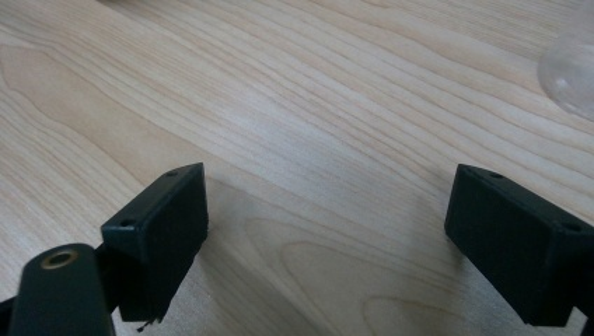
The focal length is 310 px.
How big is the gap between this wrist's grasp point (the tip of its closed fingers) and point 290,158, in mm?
15

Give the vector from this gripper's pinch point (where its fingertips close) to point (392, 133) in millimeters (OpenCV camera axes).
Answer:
(29, -20, 6)

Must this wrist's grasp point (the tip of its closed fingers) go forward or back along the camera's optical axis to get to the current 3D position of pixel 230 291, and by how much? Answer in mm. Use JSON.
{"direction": "back", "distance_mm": 18}

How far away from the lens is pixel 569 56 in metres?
0.13

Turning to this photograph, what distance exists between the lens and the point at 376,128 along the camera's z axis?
120mm

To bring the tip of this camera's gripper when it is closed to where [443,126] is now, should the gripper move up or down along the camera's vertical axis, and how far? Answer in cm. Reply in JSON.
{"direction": "up", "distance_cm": 2.3}

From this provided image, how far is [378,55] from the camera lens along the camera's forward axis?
0.14 metres

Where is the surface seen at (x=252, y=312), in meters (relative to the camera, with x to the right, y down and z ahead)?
(-0.013, 0.044, 0.092)

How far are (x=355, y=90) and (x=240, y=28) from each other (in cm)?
6.8

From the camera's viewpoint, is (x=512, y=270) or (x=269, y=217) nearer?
(x=512, y=270)

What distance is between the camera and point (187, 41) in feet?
0.48

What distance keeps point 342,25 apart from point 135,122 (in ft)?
0.35

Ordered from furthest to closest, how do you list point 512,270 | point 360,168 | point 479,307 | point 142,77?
point 142,77 > point 360,168 > point 479,307 > point 512,270

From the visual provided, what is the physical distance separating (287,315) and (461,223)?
2.23 inches

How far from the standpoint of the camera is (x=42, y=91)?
0.14 m

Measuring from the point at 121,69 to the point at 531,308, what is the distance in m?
0.17

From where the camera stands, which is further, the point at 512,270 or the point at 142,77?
the point at 142,77

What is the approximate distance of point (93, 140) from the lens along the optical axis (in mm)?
122

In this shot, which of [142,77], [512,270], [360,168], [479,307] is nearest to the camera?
[512,270]

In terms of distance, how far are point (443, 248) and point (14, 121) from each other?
17.6cm

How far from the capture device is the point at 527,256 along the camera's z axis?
0.210ft

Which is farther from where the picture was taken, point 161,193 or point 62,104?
point 62,104

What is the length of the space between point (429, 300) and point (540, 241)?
41 millimetres

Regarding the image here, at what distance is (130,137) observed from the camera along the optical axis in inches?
4.81

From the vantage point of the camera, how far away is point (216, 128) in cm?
12.3

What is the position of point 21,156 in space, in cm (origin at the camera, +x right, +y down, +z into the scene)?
(-10.9, -0.5, 12.0)

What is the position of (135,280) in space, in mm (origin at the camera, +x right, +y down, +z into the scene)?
(-33, 23, 62)
